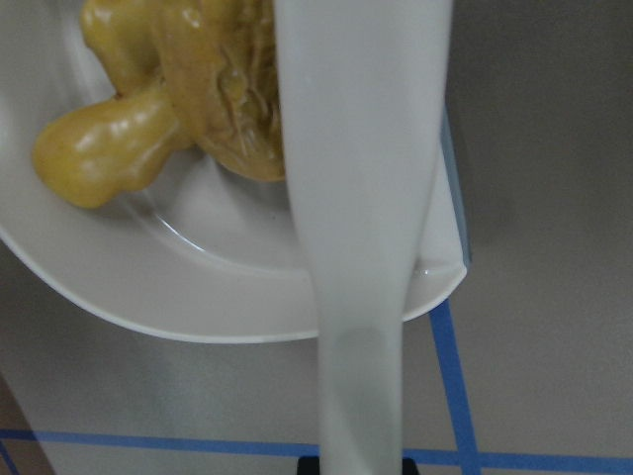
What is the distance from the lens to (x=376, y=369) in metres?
0.12

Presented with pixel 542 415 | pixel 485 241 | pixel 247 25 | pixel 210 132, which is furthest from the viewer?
pixel 542 415

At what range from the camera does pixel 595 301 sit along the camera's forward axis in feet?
0.61

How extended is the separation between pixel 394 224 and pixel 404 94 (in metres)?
0.03

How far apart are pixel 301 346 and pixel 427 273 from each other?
0.09 meters

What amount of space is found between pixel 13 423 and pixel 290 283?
312 millimetres

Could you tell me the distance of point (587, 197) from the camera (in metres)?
0.17

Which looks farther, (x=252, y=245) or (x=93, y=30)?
(x=252, y=245)

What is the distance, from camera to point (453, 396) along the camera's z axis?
8.89 inches

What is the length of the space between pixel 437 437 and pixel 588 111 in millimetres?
171

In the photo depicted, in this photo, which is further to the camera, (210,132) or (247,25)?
(210,132)

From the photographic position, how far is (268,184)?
0.689 ft

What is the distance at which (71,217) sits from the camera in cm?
20.3

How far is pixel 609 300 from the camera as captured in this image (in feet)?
0.61

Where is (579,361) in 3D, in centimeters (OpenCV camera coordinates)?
(11.4, 5.5, 19.9)

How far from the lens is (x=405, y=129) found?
0.12m

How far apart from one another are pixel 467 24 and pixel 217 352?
8.30 inches

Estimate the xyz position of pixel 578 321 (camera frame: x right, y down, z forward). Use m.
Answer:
(0.110, 0.036, 0.192)

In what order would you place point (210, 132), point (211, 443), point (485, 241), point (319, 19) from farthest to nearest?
1. point (211, 443)
2. point (485, 241)
3. point (210, 132)
4. point (319, 19)

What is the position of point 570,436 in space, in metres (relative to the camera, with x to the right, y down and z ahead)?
(0.118, 0.094, 0.213)

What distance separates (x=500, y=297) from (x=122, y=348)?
231 mm

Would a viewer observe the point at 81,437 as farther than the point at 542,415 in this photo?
Yes

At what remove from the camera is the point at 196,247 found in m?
0.23
